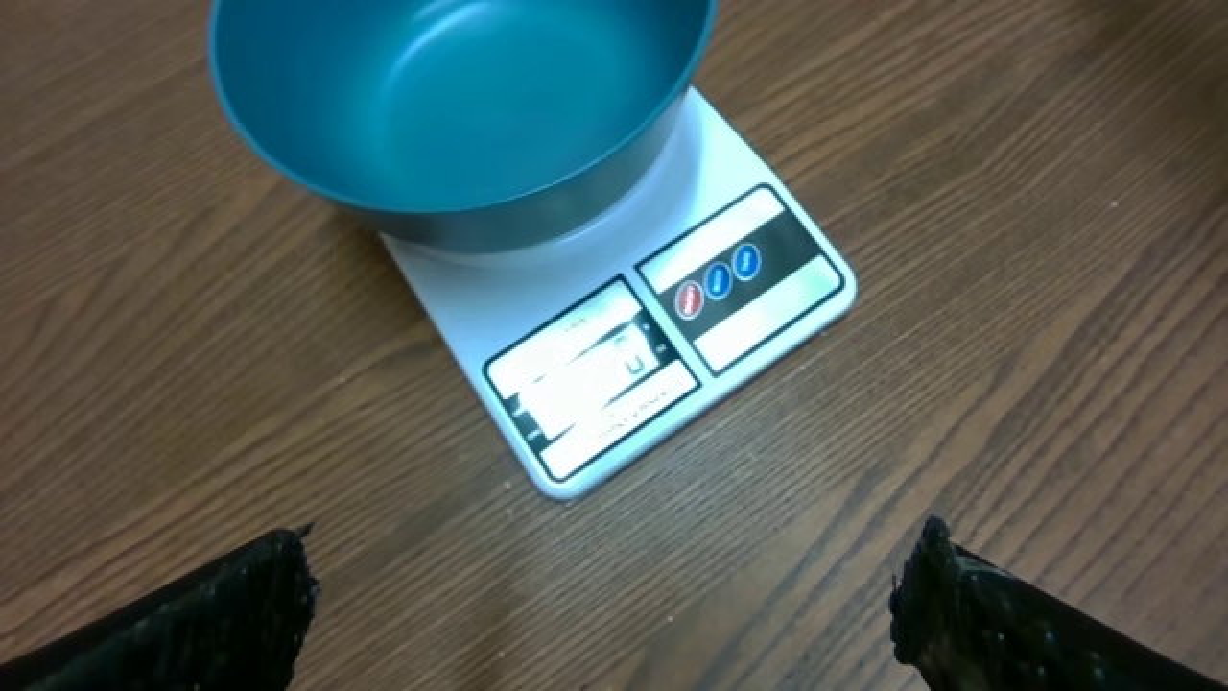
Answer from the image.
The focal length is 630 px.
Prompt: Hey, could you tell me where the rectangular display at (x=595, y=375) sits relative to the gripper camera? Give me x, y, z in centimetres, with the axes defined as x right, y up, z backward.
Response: [-0.8, -1.1, -24.4]

